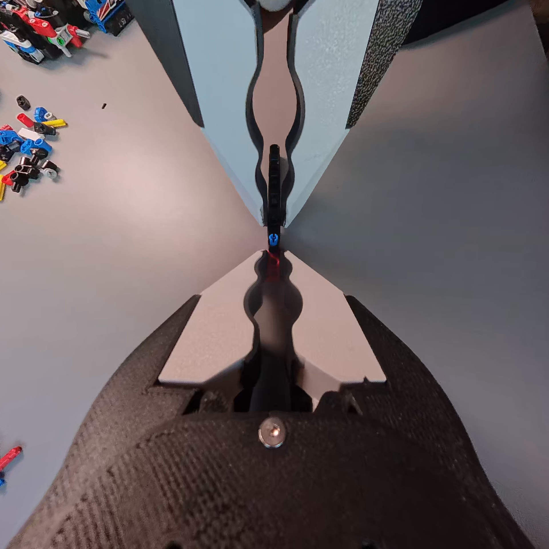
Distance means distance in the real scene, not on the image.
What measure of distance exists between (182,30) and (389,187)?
144 millimetres

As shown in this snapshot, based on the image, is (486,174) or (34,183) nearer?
(486,174)

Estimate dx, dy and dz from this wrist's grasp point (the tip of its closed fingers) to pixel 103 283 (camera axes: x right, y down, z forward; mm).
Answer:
(-120, 21, 8)

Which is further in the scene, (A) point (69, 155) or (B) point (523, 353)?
(A) point (69, 155)

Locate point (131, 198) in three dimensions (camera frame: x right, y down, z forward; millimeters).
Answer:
(-111, -59, 180)

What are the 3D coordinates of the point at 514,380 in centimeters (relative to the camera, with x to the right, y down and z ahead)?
(13.0, 5.7, 12.4)

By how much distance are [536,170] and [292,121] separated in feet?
0.576

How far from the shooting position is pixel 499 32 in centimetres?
19.5

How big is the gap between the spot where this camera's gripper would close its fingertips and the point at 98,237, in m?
0.134

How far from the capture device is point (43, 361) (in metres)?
0.149

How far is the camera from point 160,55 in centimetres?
7.9

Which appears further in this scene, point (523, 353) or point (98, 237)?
point (98, 237)

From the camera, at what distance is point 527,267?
140mm

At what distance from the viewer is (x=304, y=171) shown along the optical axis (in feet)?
0.367

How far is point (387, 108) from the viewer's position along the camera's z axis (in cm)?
18.3

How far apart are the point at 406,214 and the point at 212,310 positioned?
0.144 metres

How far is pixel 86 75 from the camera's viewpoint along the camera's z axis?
0.735 ft

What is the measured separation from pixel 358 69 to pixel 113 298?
0.183 meters

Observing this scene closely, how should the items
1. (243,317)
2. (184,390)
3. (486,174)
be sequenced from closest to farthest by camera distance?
(184,390)
(243,317)
(486,174)

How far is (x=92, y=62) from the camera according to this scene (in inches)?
9.00

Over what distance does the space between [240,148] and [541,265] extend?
0.619 ft

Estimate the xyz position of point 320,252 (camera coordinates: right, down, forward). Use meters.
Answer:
(0.031, -0.014, 0.155)

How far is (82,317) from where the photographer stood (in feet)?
0.509

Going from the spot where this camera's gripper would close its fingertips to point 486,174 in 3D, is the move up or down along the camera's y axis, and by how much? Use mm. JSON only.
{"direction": "up", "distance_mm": 55}

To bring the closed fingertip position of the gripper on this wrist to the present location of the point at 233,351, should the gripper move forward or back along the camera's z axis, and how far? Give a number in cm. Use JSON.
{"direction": "back", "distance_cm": 8.0}

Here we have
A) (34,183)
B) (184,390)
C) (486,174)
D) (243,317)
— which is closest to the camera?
(184,390)

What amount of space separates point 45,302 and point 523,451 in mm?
296
